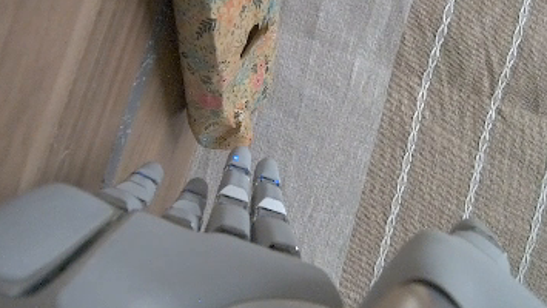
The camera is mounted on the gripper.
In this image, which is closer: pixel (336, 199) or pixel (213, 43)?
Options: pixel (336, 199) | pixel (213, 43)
pixel (213, 43)
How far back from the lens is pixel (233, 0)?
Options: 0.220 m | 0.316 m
0.220 m
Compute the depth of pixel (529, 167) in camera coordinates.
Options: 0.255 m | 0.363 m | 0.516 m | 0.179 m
0.516 m
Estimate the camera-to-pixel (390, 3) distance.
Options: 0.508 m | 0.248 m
0.508 m
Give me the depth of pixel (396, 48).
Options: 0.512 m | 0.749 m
0.512 m
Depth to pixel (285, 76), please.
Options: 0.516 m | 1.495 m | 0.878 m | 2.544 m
0.516 m
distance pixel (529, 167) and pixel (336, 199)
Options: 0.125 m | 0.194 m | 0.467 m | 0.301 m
0.301 m
